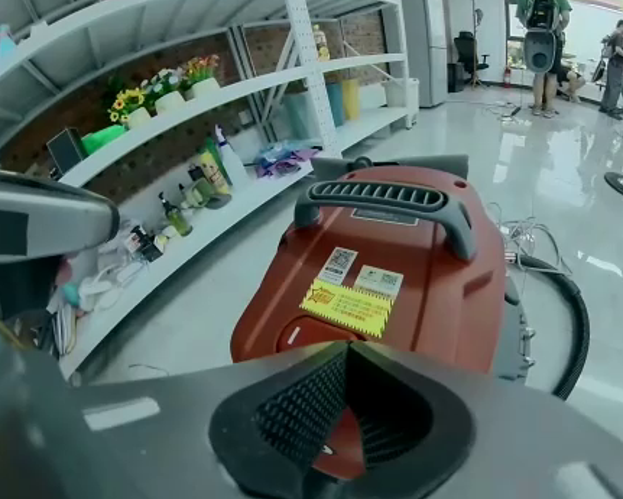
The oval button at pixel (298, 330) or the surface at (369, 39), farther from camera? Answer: the surface at (369, 39)
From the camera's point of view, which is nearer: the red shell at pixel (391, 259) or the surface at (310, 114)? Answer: the red shell at pixel (391, 259)
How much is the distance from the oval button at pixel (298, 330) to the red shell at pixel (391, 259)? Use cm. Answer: 7.8 cm
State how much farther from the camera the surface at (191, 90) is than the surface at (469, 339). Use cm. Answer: 67.1 cm
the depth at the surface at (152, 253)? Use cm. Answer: 76.5 cm
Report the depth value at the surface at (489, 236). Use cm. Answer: 13.6 cm
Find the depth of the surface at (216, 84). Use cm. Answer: 81.3 cm
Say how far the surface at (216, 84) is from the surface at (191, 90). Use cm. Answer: 11.0 cm
